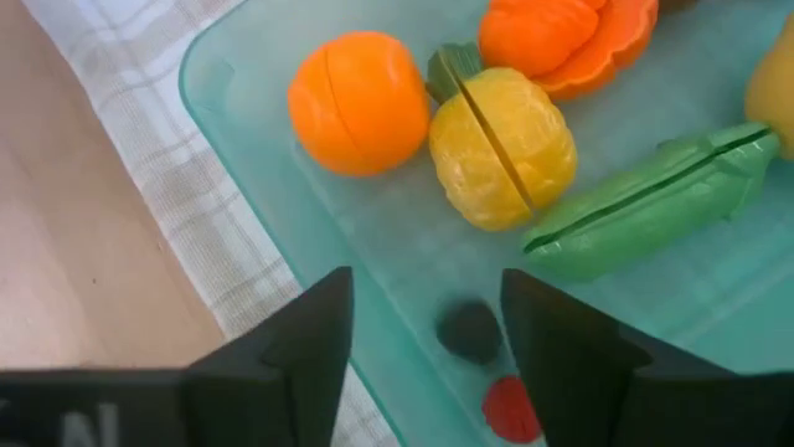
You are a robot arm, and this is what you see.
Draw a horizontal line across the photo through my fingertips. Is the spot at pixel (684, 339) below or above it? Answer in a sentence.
In the photo, the spot at pixel (684, 339) is below the fingertips.
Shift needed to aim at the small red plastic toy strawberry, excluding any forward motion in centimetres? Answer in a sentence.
Relative to where the gripper currently aims, the small red plastic toy strawberry lies 3 cm right and 7 cm down.
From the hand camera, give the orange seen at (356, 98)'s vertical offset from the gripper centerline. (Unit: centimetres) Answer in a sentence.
Relative to where the jaws point in the wrist view, the orange seen at (356, 98) is 5 cm up.
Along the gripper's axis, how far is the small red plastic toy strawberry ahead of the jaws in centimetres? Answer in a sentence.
Along the tool axis, the small red plastic toy strawberry sits beyond the tool tip by 2 cm.
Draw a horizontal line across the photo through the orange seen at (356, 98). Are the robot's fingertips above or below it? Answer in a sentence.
In the photo, the robot's fingertips are below the orange seen at (356, 98).
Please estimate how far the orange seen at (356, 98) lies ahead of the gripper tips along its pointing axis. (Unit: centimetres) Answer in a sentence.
Measured along the approach axis, the fingertips are short of the orange seen at (356, 98) by 5 cm.
